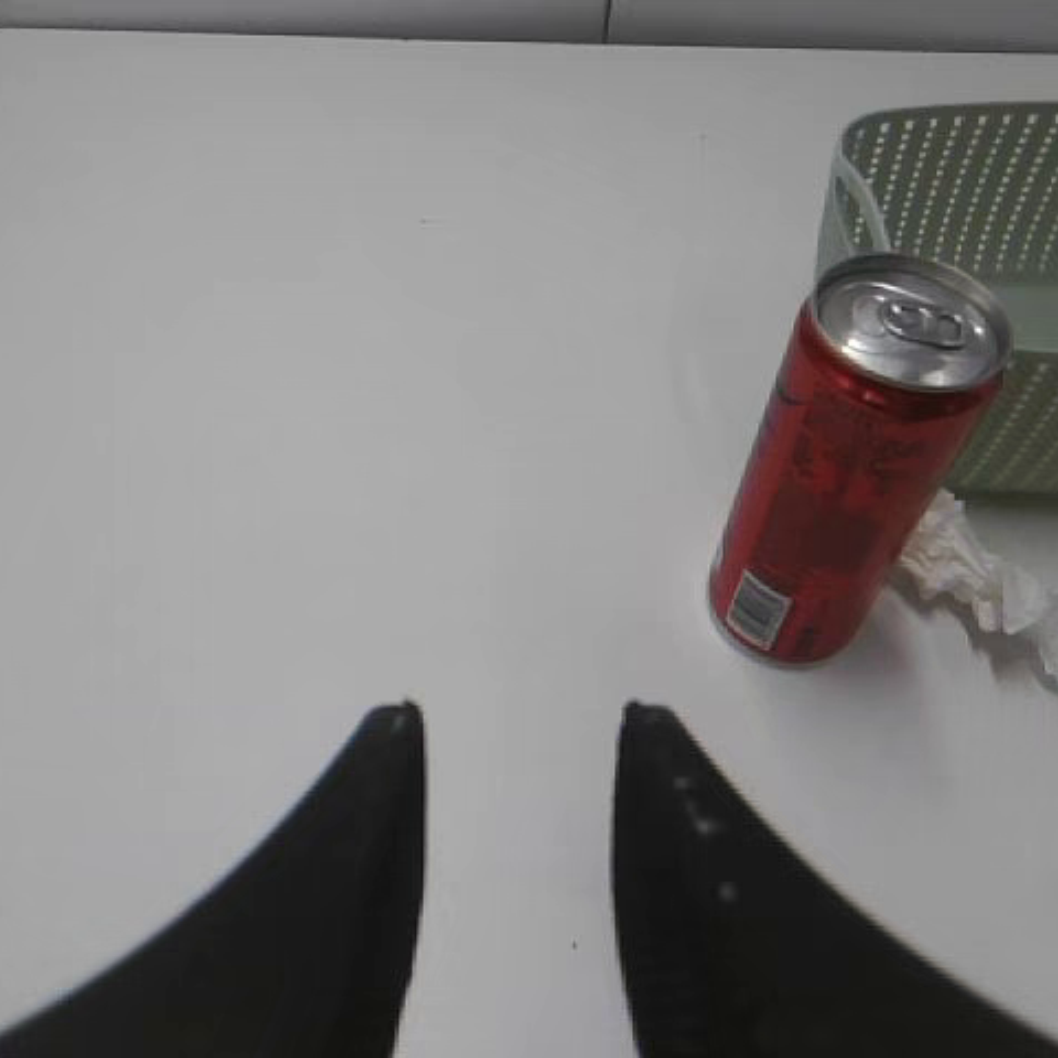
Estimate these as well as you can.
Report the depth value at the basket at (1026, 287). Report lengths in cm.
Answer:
roughly 49.2 cm
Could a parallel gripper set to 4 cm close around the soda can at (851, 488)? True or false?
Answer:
false
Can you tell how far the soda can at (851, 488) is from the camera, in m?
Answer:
roughly 0.301 m
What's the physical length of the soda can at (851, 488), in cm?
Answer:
roughly 13.9 cm
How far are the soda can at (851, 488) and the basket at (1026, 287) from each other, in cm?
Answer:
roughly 25.5 cm
